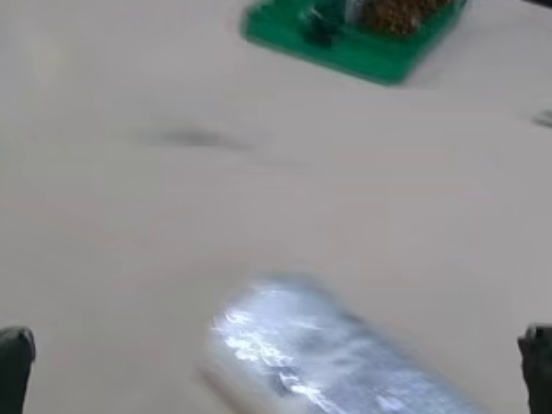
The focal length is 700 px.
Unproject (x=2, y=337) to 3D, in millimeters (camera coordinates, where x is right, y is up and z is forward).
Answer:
(-36, -17, 87)

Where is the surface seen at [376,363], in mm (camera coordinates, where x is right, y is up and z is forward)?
(28, -43, 192)

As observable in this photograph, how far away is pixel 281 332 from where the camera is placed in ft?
0.636

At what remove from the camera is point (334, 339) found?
0.195 m

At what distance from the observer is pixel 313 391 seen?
7.18 inches

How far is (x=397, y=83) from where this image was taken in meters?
0.421

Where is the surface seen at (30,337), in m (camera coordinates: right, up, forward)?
(-0.035, -0.019, 0.095)

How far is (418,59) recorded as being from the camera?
1.406 feet

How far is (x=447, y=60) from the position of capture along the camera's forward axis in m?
0.471

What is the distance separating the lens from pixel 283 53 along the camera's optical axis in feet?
1.439

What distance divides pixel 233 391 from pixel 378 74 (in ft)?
0.871

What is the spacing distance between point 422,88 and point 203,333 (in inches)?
10.27

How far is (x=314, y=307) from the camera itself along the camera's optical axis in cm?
20.4

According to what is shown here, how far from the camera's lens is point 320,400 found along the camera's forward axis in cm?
18.1
